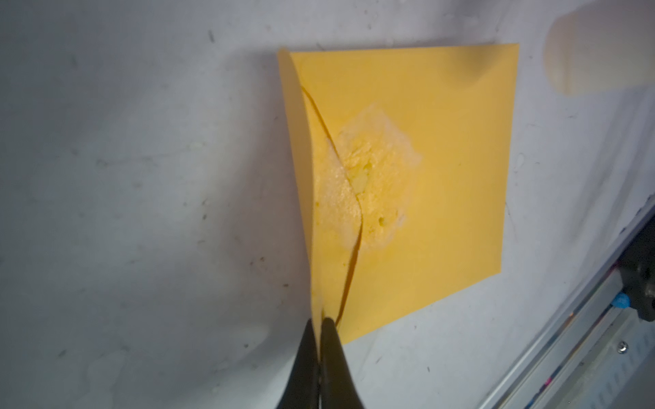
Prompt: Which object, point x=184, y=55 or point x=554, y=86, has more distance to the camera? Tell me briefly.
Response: It would be point x=554, y=86.

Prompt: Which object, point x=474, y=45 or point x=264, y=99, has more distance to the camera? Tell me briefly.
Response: It would be point x=474, y=45.

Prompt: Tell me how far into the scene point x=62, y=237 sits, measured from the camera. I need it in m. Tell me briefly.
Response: It's roughly 0.07 meters from the lens.

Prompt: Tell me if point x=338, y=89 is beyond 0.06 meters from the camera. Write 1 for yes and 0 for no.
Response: 1

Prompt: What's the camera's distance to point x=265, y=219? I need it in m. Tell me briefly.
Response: Depth: 0.09 meters.

